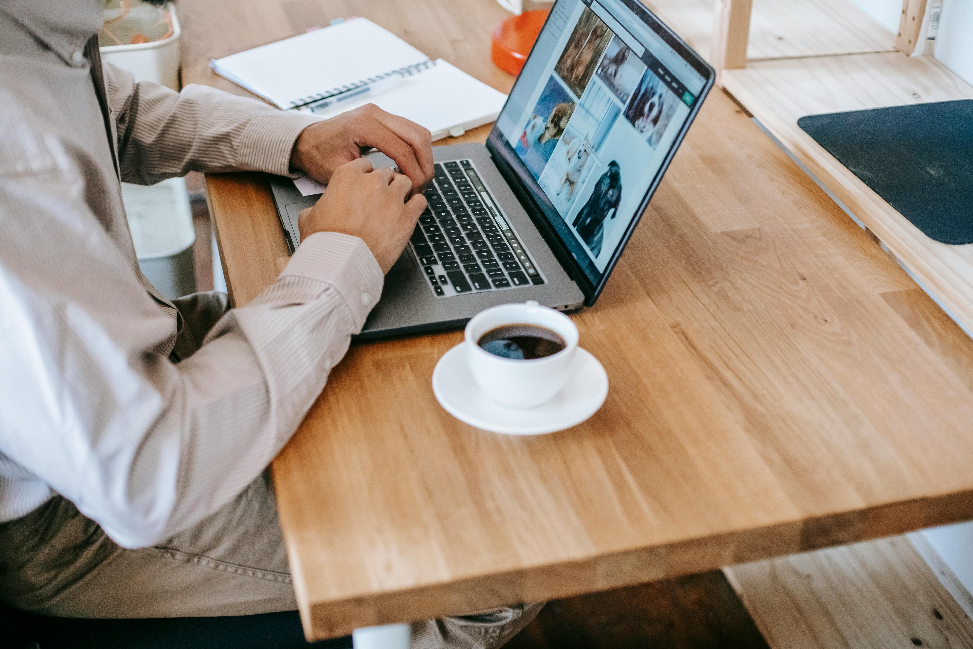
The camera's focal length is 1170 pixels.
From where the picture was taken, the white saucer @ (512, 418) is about 0.910 m away.
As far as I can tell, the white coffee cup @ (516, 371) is 0.880 m from the camera.
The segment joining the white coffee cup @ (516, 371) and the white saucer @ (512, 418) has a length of 0.049 m.
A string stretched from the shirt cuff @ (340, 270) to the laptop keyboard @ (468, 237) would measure 0.172 m.
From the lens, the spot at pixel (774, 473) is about 0.894 m away.
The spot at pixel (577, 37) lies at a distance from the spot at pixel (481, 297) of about 0.286 m.
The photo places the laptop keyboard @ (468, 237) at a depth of 1.118 m.
